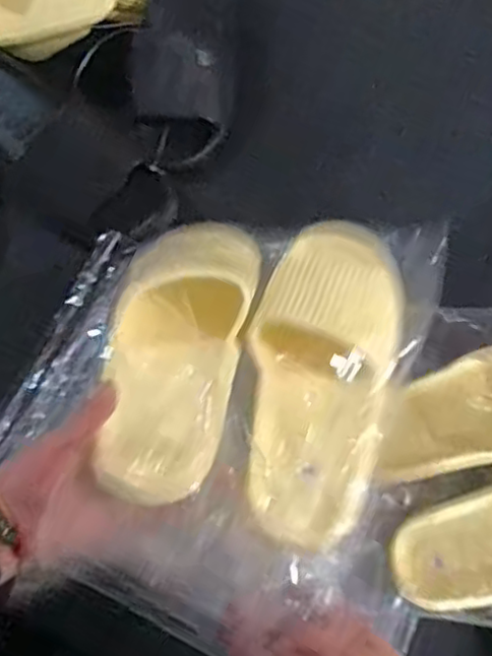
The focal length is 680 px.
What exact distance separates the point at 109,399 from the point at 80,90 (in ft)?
1.262

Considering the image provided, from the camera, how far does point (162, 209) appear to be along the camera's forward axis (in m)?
0.686

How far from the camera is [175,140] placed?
71.4 centimetres

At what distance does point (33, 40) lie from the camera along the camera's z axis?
2.364ft

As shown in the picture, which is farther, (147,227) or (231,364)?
(147,227)

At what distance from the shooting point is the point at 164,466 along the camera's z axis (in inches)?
18.44

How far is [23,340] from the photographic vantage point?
69.0 centimetres

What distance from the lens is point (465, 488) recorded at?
0.597 m

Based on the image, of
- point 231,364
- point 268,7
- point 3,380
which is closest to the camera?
point 231,364

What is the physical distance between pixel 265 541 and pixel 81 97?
478mm

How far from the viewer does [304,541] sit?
1.509 ft

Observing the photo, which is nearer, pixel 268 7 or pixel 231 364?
pixel 231 364

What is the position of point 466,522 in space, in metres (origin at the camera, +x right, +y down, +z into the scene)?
(0.188, 0.164, 0.585)

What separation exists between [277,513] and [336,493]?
0.044m

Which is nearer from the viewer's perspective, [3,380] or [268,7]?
[3,380]

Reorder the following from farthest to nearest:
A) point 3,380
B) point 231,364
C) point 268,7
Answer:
point 268,7 → point 3,380 → point 231,364

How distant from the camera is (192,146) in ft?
2.391

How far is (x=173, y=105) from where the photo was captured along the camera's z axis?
2.278ft

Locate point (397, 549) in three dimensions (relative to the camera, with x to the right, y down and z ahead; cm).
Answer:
(13.2, 19.0, 59.7)

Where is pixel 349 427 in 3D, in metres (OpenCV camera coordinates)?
(0.075, 0.070, 0.495)

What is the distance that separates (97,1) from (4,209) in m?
0.245

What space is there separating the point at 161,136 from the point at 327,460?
395mm

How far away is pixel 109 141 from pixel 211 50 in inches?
6.19
